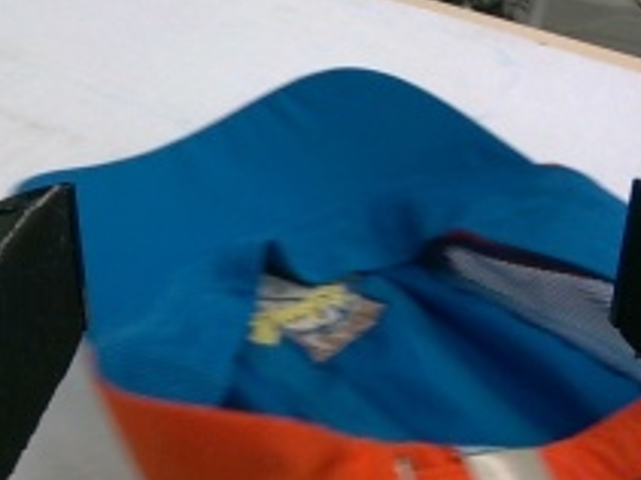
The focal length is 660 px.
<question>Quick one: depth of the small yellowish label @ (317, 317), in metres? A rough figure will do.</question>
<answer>Estimated at 0.21 metres.</answer>
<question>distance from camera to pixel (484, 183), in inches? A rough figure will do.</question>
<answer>It's roughly 9 inches from the lens.</answer>
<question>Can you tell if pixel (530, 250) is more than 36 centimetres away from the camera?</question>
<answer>no</answer>
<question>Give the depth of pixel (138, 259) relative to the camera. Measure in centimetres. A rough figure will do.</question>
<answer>Pixel (138, 259) sits about 22 centimetres away.</answer>
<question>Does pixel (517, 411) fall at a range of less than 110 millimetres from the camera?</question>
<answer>no</answer>
